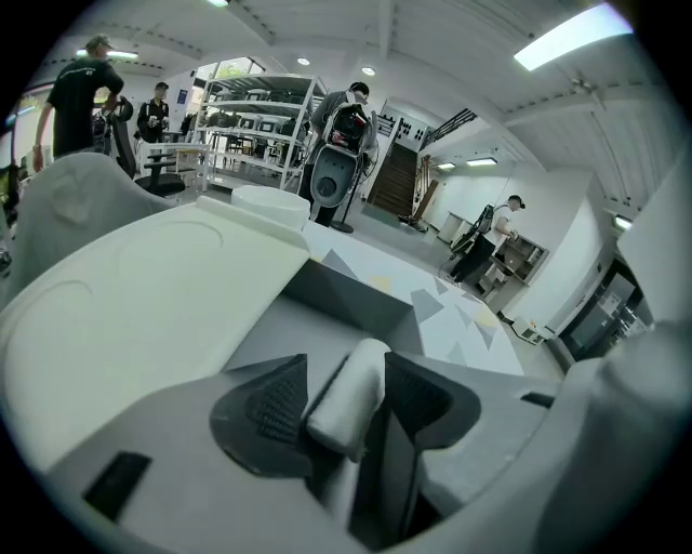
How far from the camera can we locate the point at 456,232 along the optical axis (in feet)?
12.55

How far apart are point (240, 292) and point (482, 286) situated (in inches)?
155.01

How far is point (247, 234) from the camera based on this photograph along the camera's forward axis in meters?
0.13

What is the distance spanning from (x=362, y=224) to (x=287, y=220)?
2796 millimetres

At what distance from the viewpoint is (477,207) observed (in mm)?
3541

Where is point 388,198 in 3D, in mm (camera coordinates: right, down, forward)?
(1169, -2228, 4369)

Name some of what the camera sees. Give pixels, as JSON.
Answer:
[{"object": "small white roll", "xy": [353, 395]}, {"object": "grey box", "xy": [346, 298]}]

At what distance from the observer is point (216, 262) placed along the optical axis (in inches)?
3.86

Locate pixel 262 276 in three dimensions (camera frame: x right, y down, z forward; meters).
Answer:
(-0.059, 0.000, 0.105)

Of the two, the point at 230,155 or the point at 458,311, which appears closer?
the point at 458,311

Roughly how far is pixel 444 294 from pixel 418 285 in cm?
7.7

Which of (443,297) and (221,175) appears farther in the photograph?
(221,175)

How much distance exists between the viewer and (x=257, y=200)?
6.24 inches

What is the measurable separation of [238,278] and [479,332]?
40.3 cm

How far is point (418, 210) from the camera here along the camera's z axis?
13.357ft

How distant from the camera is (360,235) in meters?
2.66

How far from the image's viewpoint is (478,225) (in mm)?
2002
